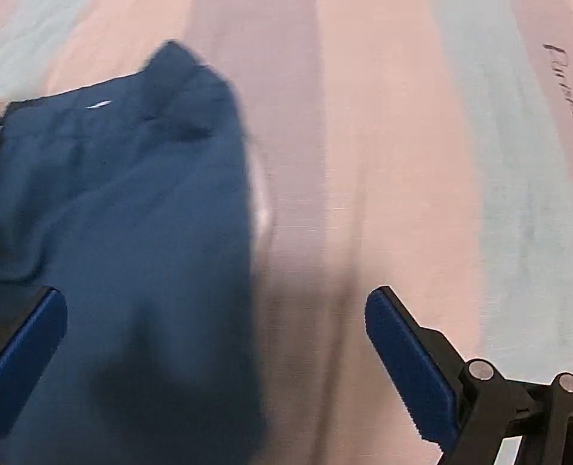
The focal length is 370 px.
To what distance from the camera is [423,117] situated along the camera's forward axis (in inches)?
11.89

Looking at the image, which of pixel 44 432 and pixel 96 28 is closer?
pixel 44 432

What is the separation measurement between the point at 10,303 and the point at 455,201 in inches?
13.36

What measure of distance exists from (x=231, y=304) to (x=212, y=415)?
7.0 centimetres

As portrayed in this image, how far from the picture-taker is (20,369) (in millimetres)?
69

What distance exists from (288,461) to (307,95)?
28.0 cm

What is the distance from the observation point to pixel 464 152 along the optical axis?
11.53 inches

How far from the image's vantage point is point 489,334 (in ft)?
0.75

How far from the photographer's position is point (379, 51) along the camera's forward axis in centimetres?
32.6

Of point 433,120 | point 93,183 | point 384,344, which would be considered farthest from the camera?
point 433,120

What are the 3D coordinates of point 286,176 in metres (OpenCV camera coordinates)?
(0.000, -0.041, 0.270)

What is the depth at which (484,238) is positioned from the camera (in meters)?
0.26

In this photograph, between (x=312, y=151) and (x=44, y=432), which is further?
(x=312, y=151)

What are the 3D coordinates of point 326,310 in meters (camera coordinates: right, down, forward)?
(0.027, 0.051, 0.235)

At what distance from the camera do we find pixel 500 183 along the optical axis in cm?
28.4

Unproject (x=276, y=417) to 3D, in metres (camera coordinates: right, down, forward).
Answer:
(-0.002, 0.114, 0.208)

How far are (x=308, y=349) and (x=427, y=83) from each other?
261 millimetres

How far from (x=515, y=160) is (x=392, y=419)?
0.807 ft

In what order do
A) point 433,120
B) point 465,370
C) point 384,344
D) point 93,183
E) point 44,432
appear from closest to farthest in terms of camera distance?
1. point 465,370
2. point 384,344
3. point 44,432
4. point 93,183
5. point 433,120

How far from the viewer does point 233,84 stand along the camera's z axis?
303mm

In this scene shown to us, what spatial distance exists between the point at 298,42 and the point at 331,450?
34.2cm

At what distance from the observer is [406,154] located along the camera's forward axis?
0.942ft
